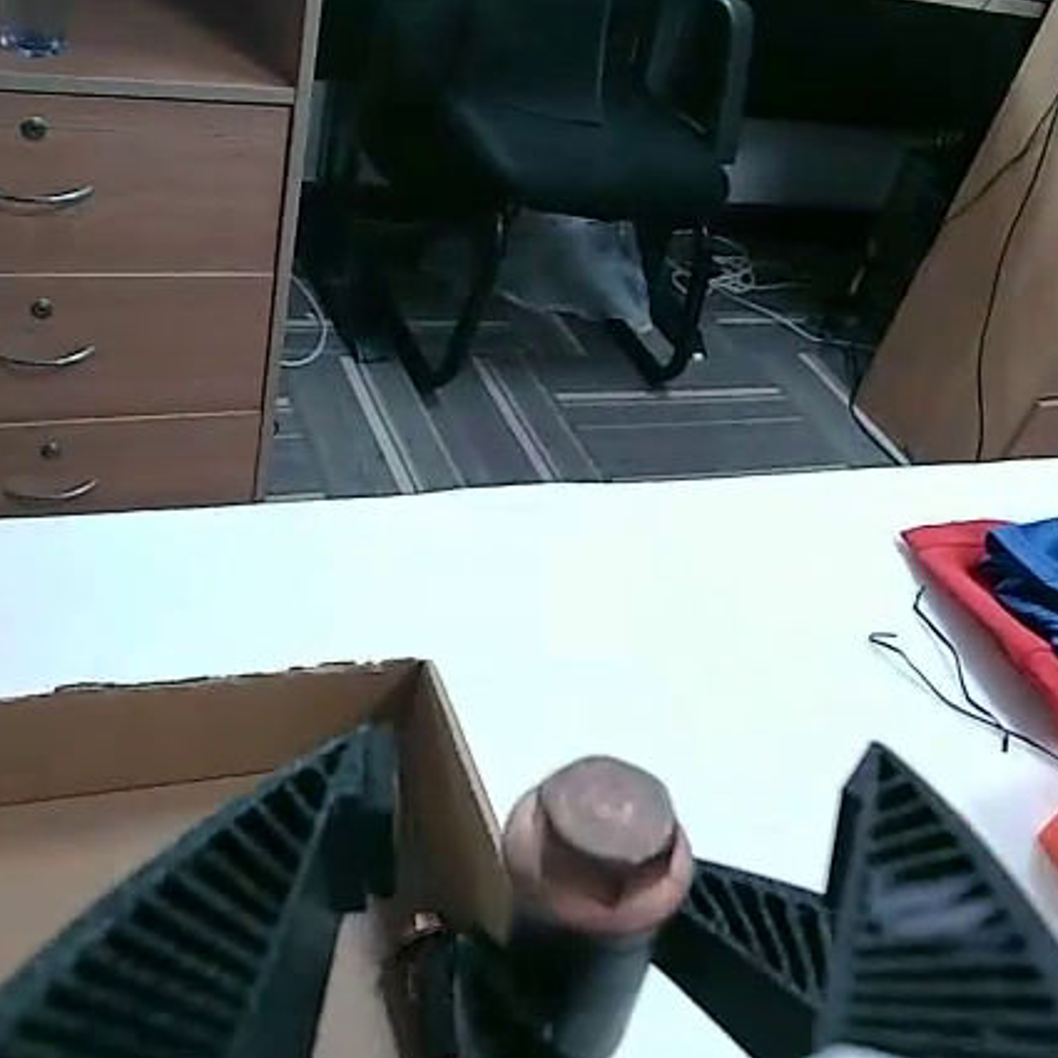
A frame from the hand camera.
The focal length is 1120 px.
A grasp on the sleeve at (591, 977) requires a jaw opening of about 1.8 cm.
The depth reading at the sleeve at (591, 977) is 13.2 cm.
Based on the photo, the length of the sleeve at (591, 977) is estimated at 3.1 cm.
